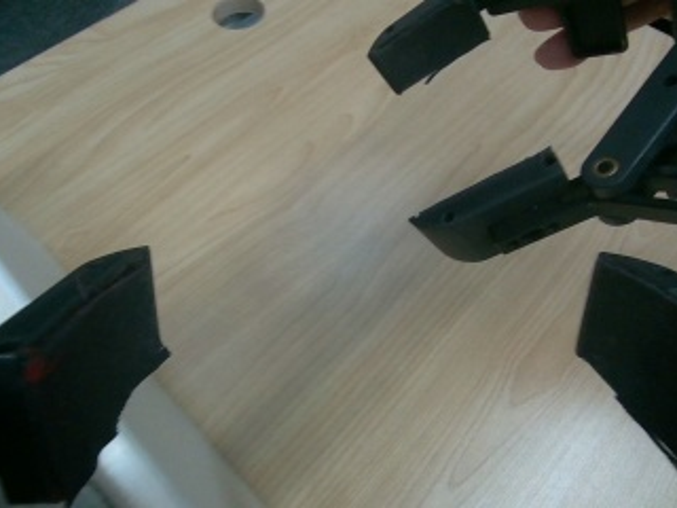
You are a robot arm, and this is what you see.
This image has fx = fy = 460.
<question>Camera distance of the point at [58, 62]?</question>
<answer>39.9 cm</answer>
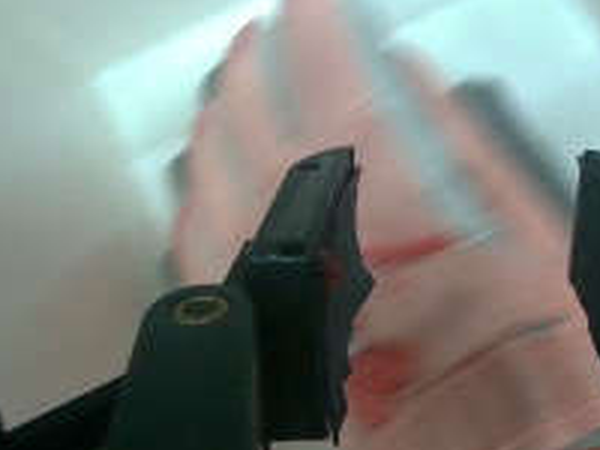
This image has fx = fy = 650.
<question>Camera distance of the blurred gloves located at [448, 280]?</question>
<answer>13.7 cm</answer>
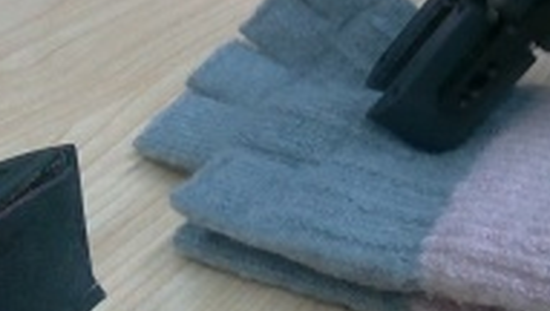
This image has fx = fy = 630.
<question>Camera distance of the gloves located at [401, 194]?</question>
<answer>15.1 cm</answer>
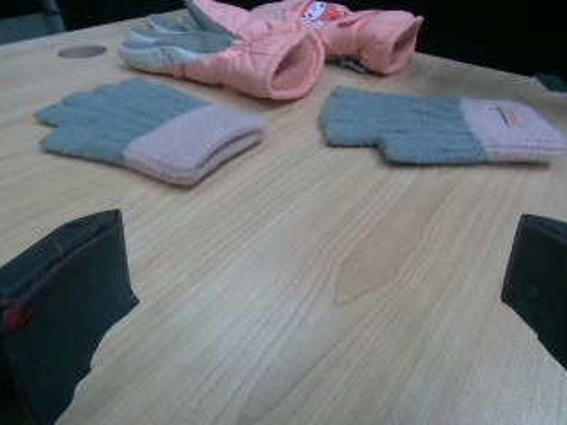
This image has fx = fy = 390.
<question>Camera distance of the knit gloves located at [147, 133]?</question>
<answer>24.0 cm</answer>
